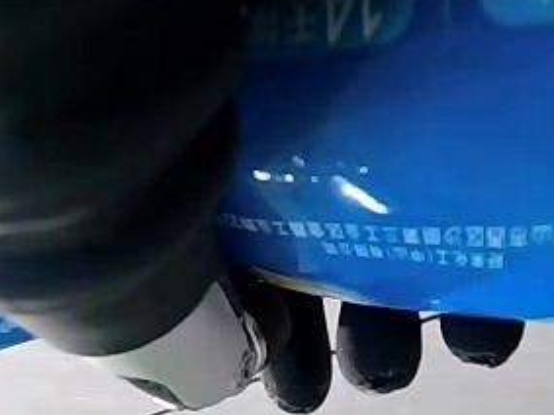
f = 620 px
Guess how far the point at x=118, y=233 is from the lens. (Unit: millimetres) A rough figure will do.
Answer: 75 mm
Depth of the point at x=347, y=96 from the viewer? (Unit: millimetres) A rough figure will do.
Answer: 90 mm
I need to know: is the point at x=478, y=134 over 40 mm from the camera? Answer yes or no.
Answer: yes
distance camera the point at x=282, y=114
(Unit: millimetres) A rough figure will do.
Answer: 95 mm
The point at x=245, y=40: more than 48 mm from the lens or not? Answer yes or no.
Answer: yes
How much distance separates the camera from the point at x=55, y=255? (Unit: millimetres) A rough figure will do.
Answer: 74 mm
Measure the straight-line distance from the point at x=282, y=114 to the point at x=347, y=96. (Unit: millimetres) A rough figure will do.
Answer: 10 mm
